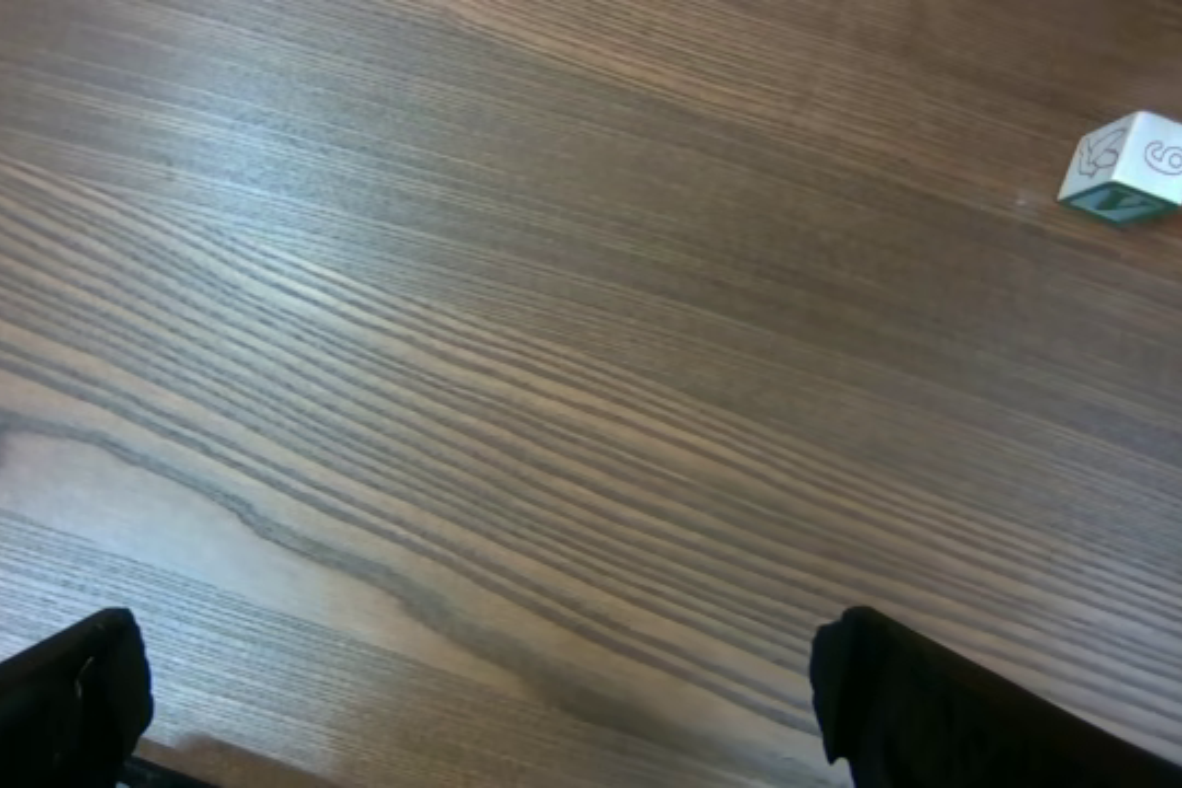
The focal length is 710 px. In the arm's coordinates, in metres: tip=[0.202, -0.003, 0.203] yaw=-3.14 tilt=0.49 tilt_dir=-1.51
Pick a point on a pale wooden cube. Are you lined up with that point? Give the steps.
Pale wooden cube: pixel (1130, 167)
Where the gripper would land: (504, 491)
Gap right in the image ≈ 0.246 m
Gap up in the image ≈ 0.135 m
Image right, in the arm's axes = (cos(yaw), sin(yaw)) = (cos(-3.14), sin(-3.14)) = (-1.000, -0.002)
Image up, in the arm's axes = (-sin(yaw), cos(yaw)) = (0.002, -1.000)
Move = gap right × image right + gap up × image up = 0.246 × (-1.000, -0.002) + 0.135 × (0.002, -1.000) = (-0.246, -0.135) m
Target = tip + move = (0.202, -0.003) + (-0.246, -0.135) = (-0.044, -0.138) m
Length of the move = √((-0.246)² + (-0.135)²) = 0.281 m
Lined up (within 0.02 m)? 0.281 ≥ 0.02, so no
